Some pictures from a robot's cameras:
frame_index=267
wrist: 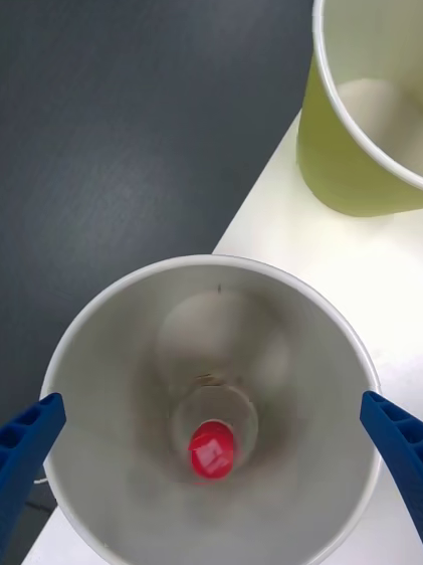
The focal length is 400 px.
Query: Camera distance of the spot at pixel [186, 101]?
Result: about 114.1 cm
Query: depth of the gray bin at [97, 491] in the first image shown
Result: about 26.7 cm
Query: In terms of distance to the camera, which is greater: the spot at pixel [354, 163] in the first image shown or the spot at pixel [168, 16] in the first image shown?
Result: the spot at pixel [168, 16] in the first image shown
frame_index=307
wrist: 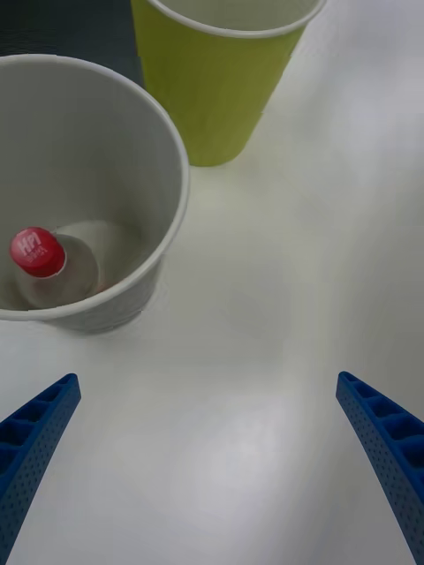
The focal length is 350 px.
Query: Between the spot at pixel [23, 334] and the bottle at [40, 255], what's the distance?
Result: about 20.6 cm
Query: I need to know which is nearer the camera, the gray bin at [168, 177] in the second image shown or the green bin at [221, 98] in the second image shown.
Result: the gray bin
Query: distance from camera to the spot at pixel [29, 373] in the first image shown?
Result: about 121.9 cm
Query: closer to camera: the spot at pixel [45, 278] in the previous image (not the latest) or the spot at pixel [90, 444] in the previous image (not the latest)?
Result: the spot at pixel [90, 444] in the previous image (not the latest)
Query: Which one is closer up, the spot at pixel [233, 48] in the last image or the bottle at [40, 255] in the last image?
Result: the bottle at [40, 255] in the last image
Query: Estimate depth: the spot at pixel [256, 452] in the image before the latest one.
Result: about 38.4 cm
